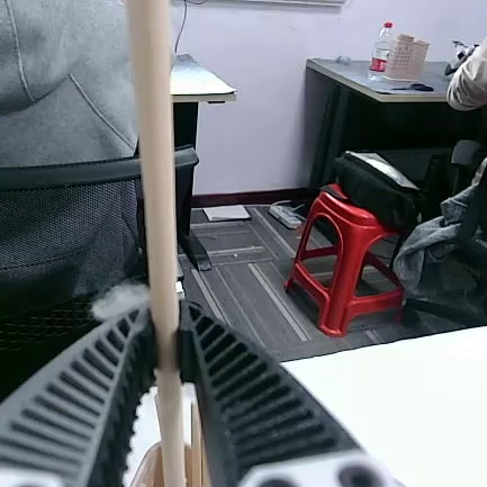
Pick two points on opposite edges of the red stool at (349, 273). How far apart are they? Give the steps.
Actual size: about 43.3 cm
Edges: (330, 334), (370, 213)
Apparent size = sqrt((370 - 330)^2 + (334 - 213)^2) = 127 px
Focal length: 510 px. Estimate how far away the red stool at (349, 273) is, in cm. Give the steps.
Distance = focal length * actual size / apparent size = 510 * 43.3 / 127 = 173.9 cm
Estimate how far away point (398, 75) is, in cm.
209.0
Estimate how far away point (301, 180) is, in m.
2.646
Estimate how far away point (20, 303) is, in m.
0.746
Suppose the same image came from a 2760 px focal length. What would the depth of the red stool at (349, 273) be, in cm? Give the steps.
Distance = focal length * actual size / apparent size = 2760 * 43.3 / 127 = 941.0 cm
